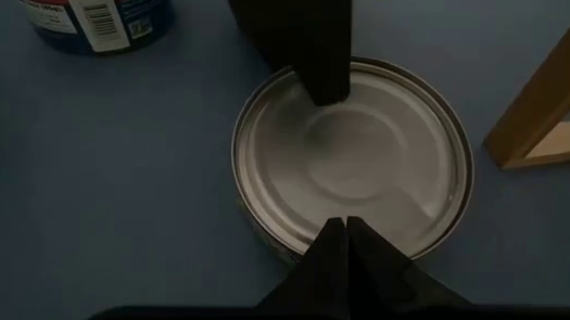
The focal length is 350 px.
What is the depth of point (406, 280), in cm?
6.6
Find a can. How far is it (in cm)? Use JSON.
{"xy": [366, 158], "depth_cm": 13.1}
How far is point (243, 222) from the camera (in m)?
0.13
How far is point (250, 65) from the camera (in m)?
0.18
